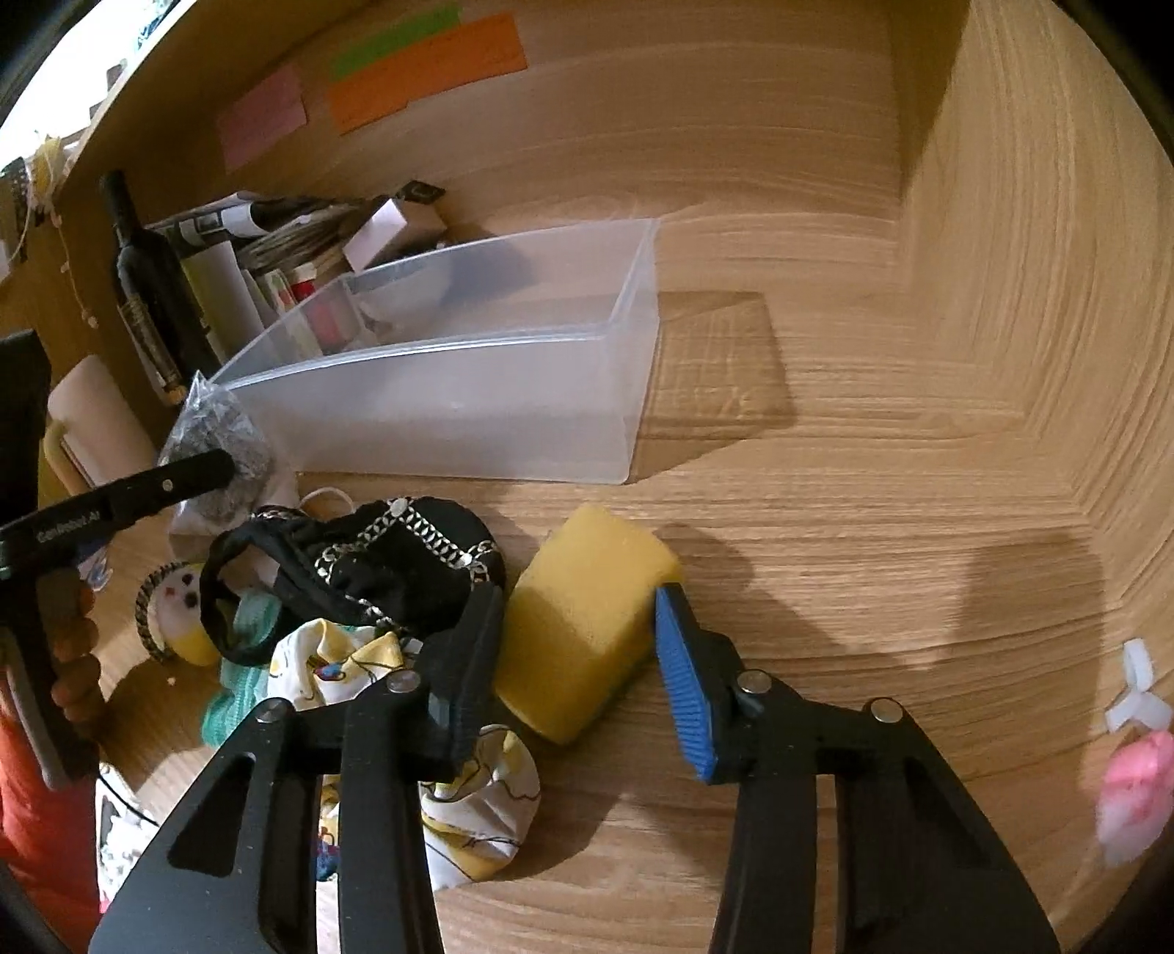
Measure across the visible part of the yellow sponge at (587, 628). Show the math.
Physical size ≈ 4.0 cm
Edges: (521, 574), (638, 669)
Size in the image = sqrt((638 - 521)^2 + (669 - 574)^2) = 151 px
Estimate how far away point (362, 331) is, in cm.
33.2
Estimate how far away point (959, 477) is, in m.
0.148
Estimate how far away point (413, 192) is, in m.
0.328
